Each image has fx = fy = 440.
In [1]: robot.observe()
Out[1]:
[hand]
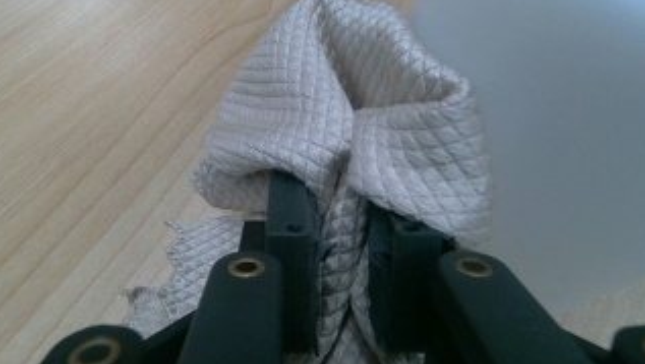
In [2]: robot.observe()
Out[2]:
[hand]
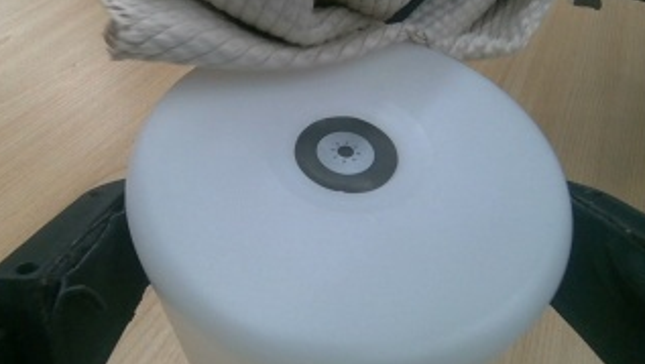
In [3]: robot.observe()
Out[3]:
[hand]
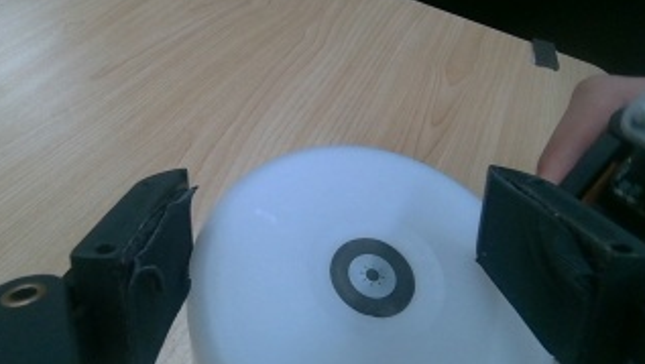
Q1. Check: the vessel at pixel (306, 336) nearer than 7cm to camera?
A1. No

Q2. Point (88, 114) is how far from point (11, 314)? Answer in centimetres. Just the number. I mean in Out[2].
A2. 21.7

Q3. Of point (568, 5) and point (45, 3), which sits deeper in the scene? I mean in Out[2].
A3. point (568, 5)

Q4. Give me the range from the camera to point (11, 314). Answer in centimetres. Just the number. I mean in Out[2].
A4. 5.8

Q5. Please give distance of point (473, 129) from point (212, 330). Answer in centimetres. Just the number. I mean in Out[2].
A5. 5.3

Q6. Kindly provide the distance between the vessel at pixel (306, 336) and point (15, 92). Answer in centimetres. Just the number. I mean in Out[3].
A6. 28.0

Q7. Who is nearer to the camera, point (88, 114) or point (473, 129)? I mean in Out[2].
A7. point (473, 129)

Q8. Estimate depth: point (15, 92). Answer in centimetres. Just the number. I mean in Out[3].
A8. 26.8

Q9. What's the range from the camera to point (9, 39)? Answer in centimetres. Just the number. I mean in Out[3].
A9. 29.8

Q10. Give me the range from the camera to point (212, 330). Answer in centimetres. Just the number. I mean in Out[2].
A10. 5.4

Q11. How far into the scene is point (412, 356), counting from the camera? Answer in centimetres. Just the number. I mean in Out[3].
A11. 9.1

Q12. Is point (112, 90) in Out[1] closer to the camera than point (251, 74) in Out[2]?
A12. No

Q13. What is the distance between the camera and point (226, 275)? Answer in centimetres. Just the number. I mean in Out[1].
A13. 7.0

